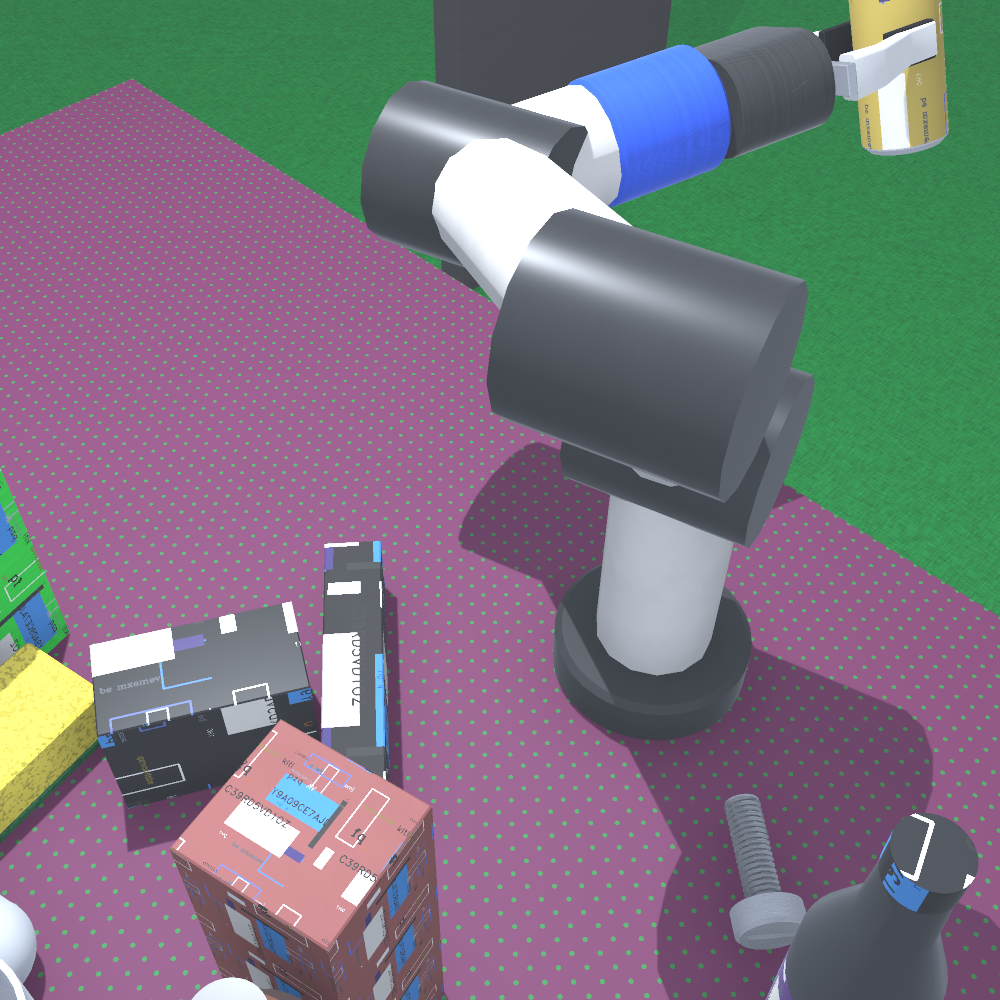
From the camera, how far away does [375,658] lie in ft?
2.30

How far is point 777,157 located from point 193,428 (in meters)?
2.19

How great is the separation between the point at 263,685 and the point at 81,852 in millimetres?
140

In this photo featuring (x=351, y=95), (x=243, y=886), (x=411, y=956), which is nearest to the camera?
(x=243, y=886)

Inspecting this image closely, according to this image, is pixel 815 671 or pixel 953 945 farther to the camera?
pixel 815 671

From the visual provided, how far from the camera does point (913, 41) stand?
2.360 ft

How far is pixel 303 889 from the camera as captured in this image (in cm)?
45.6

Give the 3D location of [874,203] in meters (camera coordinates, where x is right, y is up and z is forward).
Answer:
(0.810, 0.641, 2.654)

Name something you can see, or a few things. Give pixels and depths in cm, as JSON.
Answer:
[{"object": "bolt", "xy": [760, 881], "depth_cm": 63.4}]

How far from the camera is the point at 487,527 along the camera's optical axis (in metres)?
0.83

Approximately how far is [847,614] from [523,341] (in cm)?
41.1

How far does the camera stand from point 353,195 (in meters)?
2.65

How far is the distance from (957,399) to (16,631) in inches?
74.88

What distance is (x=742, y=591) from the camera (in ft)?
2.61

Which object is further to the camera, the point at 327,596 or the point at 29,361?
the point at 29,361

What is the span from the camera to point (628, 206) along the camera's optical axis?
2637 mm

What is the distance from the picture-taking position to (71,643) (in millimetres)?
763

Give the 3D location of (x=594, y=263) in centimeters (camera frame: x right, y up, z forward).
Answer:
(3.5, 8.7, 45.4)
